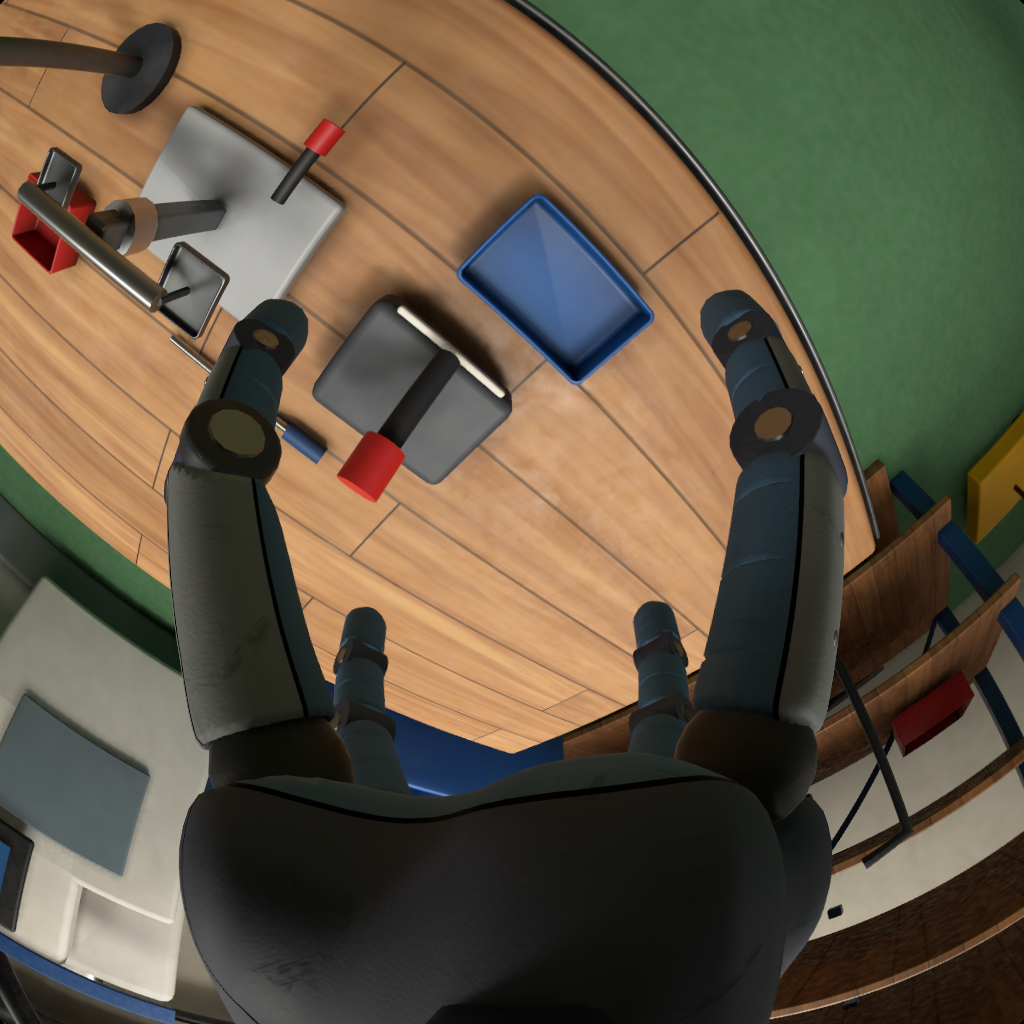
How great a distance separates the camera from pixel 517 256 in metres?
0.335

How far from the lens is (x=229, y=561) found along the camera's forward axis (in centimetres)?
4.7

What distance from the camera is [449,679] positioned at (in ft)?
2.410

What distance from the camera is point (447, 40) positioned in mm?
206

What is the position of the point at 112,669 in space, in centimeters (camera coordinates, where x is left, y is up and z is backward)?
(211.8, -83.5, -150.2)

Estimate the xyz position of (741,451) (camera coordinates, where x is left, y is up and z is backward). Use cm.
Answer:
(-3.7, 1.0, -6.4)

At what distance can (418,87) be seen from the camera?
9.26 inches

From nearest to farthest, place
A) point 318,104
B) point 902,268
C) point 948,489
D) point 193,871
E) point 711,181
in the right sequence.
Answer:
1. point 193,871
2. point 318,104
3. point 711,181
4. point 902,268
5. point 948,489

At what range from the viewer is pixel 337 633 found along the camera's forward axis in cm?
65.2

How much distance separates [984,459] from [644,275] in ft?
8.703

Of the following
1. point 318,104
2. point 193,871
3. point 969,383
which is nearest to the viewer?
point 193,871

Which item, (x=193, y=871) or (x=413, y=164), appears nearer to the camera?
(x=193, y=871)

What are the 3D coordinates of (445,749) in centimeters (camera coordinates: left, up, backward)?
(19.1, -68.2, -111.2)

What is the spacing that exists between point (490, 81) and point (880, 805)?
444.5 centimetres

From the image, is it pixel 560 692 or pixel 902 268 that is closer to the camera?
pixel 560 692

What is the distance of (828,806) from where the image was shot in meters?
2.384

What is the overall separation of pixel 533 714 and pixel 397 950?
895 millimetres

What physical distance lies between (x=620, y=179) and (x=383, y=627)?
0.387 meters

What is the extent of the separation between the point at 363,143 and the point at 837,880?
4586 mm

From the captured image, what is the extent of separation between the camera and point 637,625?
16.9 centimetres

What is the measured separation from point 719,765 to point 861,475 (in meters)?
0.695

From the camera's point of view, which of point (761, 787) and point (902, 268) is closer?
point (761, 787)

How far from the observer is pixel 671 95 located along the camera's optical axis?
73.8 cm
